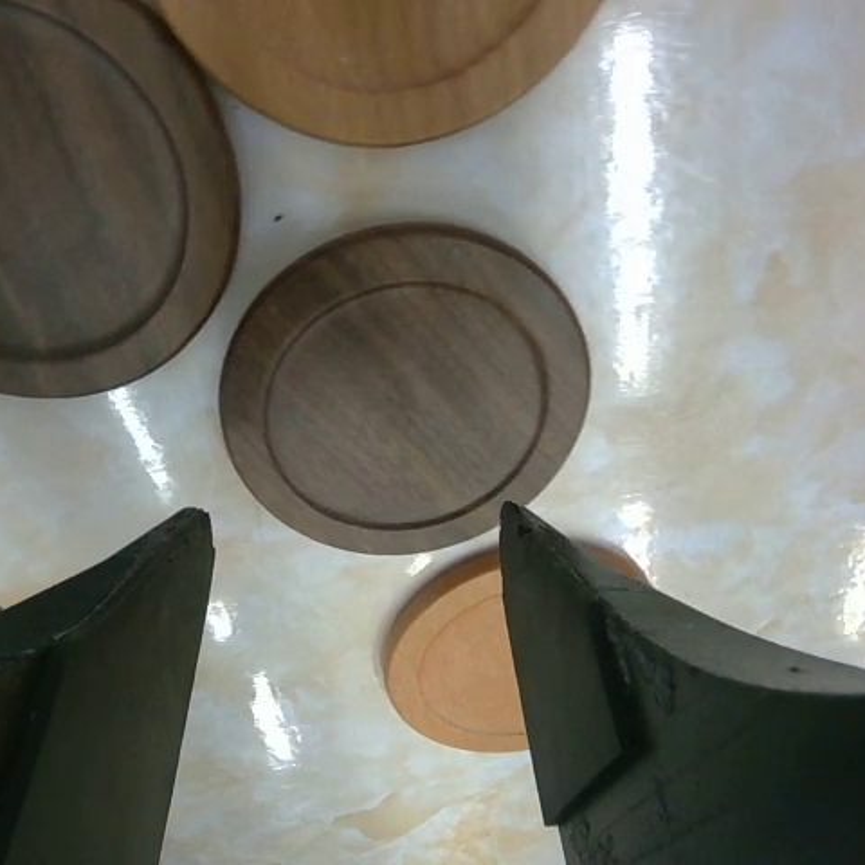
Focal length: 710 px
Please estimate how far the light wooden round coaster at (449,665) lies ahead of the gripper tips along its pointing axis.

That'd be 5mm.

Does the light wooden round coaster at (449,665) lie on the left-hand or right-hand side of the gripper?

Right, as far as I can tell.

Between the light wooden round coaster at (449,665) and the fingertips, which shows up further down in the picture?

The light wooden round coaster at (449,665) is further down in the picture.

